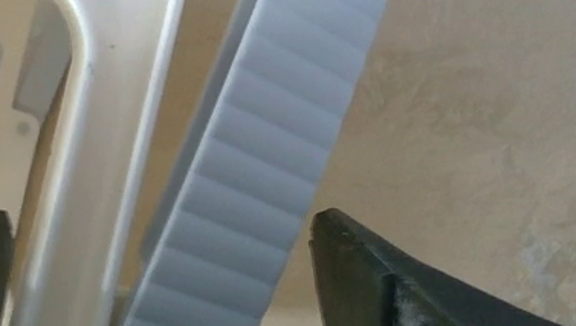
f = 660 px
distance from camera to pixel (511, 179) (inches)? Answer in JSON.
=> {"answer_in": 12.3}
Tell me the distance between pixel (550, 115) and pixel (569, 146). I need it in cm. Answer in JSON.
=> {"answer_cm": 1.5}
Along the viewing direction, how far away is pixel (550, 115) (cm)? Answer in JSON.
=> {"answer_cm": 31.0}
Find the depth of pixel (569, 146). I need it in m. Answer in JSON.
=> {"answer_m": 0.305}
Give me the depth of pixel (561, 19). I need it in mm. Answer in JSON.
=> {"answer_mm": 313}
